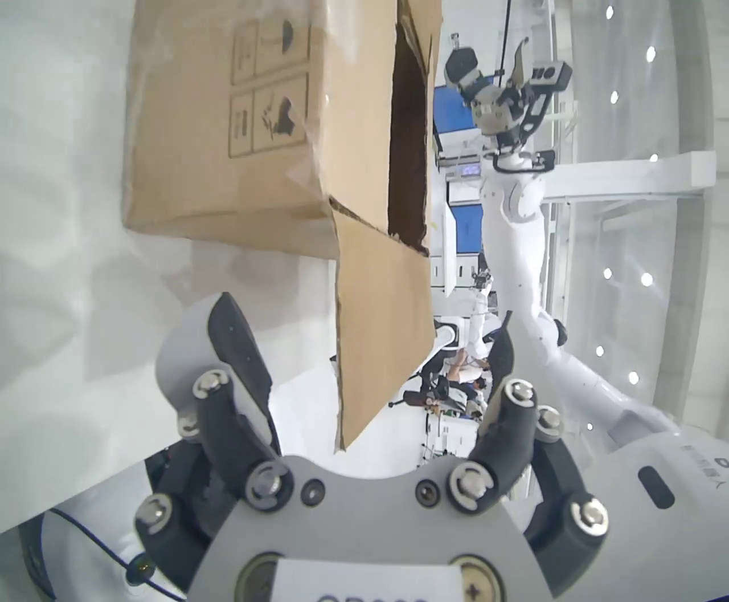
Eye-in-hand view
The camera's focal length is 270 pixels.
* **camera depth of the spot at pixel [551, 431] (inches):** 3
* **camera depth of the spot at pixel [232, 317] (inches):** 4
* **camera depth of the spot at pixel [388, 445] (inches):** 110
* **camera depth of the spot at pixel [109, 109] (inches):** 7
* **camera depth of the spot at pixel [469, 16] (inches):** 94
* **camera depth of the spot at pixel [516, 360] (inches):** 4
